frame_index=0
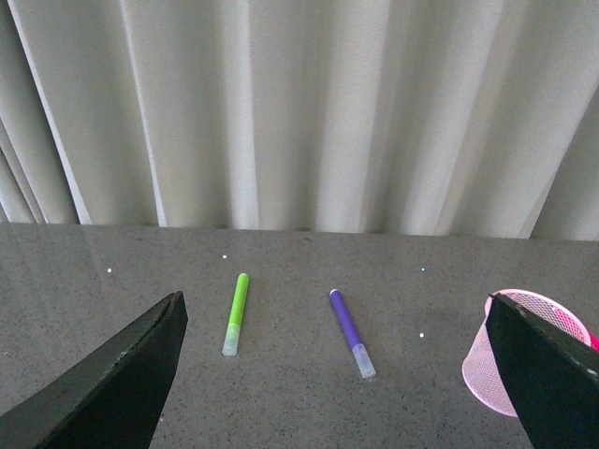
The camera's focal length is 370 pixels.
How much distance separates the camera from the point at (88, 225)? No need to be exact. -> 644 millimeters
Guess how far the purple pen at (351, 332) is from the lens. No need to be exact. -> 457 millimeters
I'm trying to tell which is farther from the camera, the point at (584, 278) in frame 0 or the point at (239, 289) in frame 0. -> the point at (584, 278) in frame 0
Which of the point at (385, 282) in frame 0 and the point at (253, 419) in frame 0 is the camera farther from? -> the point at (385, 282) in frame 0
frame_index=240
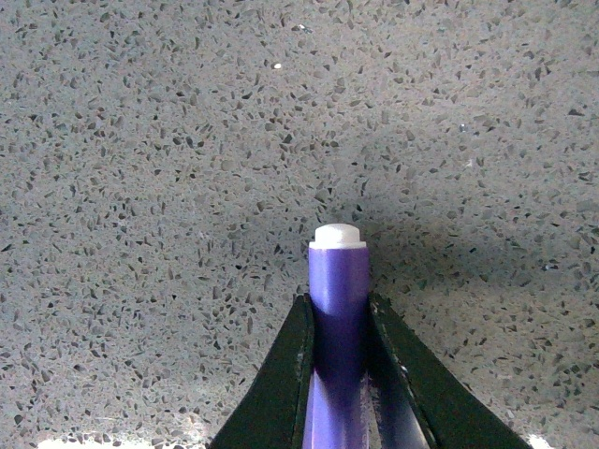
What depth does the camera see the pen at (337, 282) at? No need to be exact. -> 90 millimeters
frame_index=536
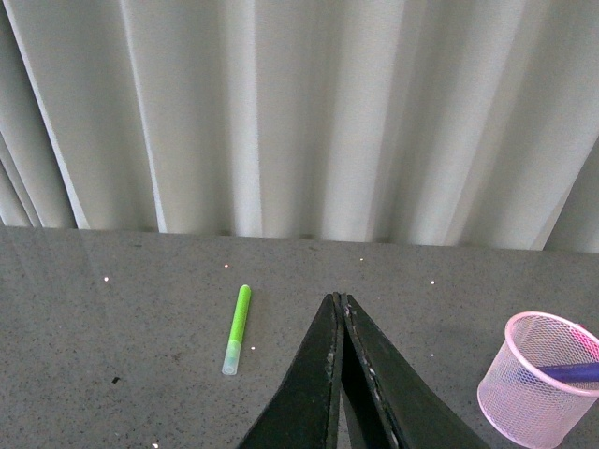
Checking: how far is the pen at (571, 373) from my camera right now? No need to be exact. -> 324 millimeters
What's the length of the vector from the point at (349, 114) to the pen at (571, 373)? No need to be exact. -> 387 millimeters
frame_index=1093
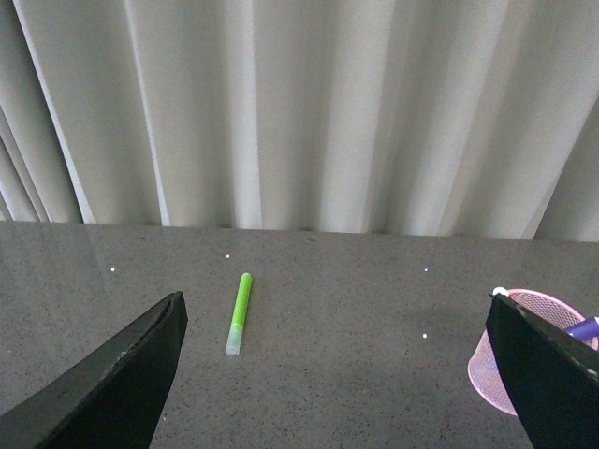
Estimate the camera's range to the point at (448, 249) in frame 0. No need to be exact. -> 636 millimeters
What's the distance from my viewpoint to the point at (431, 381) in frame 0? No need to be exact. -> 414 millimeters
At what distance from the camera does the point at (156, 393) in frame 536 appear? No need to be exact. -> 377 millimeters
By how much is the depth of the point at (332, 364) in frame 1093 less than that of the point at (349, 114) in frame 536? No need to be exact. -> 98 millimeters
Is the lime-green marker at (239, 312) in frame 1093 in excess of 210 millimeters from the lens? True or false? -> true
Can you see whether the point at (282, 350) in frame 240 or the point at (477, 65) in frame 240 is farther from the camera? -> the point at (477, 65) in frame 240
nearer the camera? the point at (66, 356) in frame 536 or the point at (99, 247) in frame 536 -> the point at (66, 356) in frame 536
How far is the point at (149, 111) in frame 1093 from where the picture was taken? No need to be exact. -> 532 millimeters
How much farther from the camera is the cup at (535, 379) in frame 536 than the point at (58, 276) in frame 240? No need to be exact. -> 199 millimeters
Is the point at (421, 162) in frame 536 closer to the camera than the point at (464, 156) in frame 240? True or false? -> false
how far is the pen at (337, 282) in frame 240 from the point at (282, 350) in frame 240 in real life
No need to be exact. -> 22 millimeters
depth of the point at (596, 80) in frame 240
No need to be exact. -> 102 millimeters
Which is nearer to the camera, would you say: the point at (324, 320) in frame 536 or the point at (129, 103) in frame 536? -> the point at (324, 320) in frame 536
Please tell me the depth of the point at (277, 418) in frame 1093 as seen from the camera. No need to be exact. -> 366 millimeters
